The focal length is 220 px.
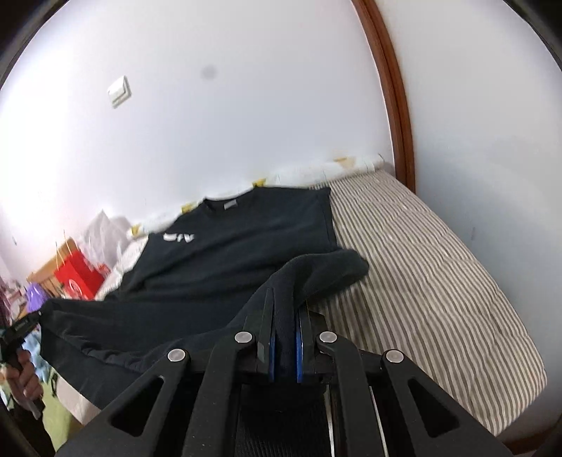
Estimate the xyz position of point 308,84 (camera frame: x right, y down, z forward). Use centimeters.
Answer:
(6.0, -41.7, 48.5)

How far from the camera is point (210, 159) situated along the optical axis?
0.597 meters

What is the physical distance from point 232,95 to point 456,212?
652 millimetres

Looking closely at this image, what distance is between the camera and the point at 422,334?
182 millimetres

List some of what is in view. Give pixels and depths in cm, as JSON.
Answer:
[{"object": "mattress", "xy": [439, 282], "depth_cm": 22.5}, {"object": "sweatshirt", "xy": [246, 246], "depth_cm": 40.1}]

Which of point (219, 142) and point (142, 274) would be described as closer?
point (142, 274)

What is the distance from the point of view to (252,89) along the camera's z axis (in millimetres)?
491

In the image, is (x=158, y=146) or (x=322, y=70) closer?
(x=322, y=70)

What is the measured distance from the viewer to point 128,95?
44.8cm

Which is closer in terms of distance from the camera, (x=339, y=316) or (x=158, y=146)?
(x=339, y=316)

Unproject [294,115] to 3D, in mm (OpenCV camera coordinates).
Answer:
(23, -338, 535)

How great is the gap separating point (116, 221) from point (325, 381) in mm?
920

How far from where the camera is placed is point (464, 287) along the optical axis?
20.2 centimetres

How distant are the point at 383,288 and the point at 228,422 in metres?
0.251

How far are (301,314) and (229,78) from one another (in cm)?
62.4

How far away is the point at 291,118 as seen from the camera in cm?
54.0

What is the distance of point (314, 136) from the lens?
568 mm

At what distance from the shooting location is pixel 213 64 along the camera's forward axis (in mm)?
440
